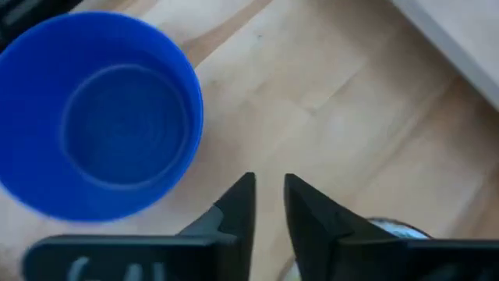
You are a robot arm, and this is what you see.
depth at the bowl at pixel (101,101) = 0.194m.
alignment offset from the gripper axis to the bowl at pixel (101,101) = Left: 0.126m and up: 0.020m.
